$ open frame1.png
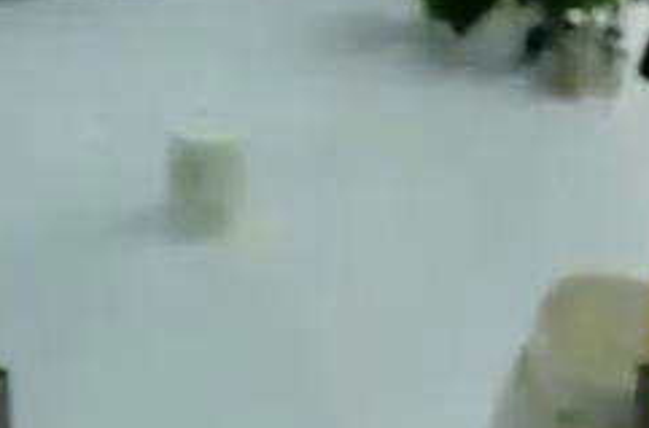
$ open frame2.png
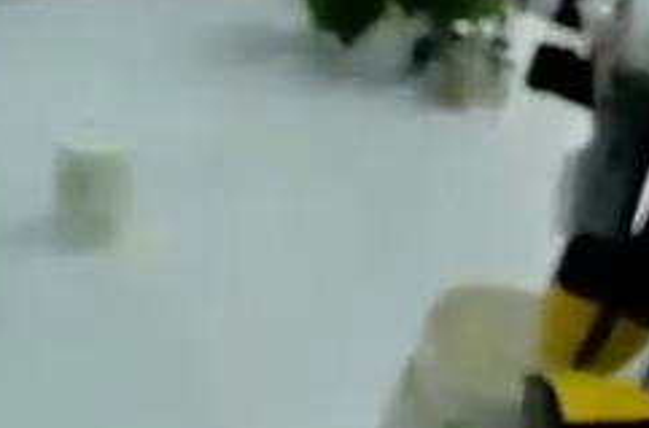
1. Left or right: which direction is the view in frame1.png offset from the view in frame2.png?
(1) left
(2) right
(1)
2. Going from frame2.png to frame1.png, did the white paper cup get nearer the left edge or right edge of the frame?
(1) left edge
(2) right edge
(2)
